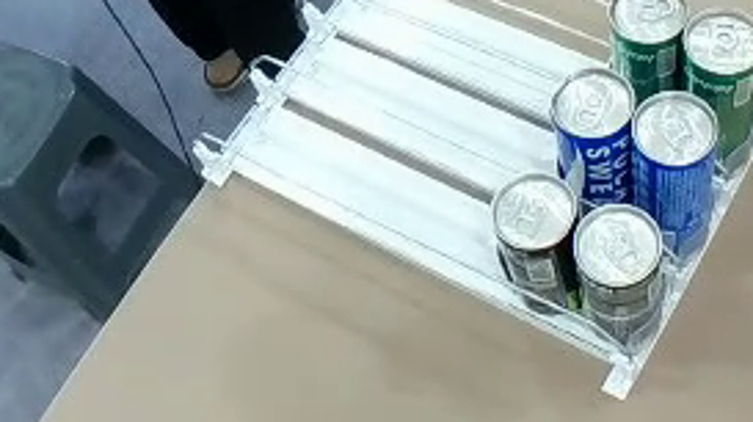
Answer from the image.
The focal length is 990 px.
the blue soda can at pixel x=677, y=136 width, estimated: 4.9 cm
